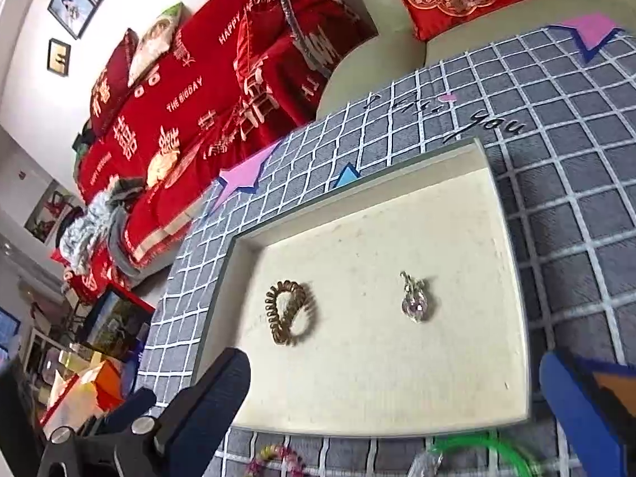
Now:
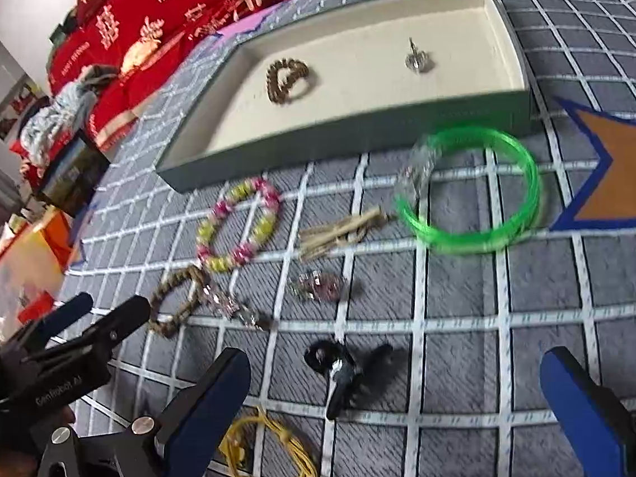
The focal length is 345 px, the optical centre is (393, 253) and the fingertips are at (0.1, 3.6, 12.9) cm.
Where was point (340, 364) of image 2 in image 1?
out of view
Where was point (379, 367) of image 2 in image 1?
out of view
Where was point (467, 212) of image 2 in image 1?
out of view
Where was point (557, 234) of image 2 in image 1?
out of view
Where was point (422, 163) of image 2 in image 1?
[425, 473]
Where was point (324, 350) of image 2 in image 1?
out of view
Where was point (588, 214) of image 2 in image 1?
out of view
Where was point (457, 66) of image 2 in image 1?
[462, 306]
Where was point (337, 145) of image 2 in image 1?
[347, 434]
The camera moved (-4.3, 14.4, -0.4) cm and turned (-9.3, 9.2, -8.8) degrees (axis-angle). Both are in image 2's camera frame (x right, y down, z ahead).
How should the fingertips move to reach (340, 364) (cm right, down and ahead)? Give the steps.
Same point in image 1: out of view, so can't triangulate
Depth by eye ≈ 14.1 cm
Right of the camera ≈ -2.3 cm
Down from the camera ≈ 4.7 cm
From the fingertips = (right, down, depth) − fingertips = (-2.3, 4.7, 14.1) − (0.1, 3.6, 12.9) = (-2.4, 1.1, 1.2) cm
Between the fingers? maybe
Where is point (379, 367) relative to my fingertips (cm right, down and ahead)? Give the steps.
Same point in image 1: out of view, so can't triangulate
Depth by eye ≈ 15.0 cm
Right of the camera = (x − centre x) × depth / focal length = (379 − 393) × 15.0 / 345 = -0.6 cm
Down from the camera = (y − centre y) × depth / focal length = (367 − 253) × 15.0 / 345 = 5.0 cm
From the fingertips = (right, down, depth) − fingertips = (-0.6, 5.0, 15.0) − (0.1, 3.6, 12.9) = (-0.7, 1.4, 2.1) cm
Between the fingers? no
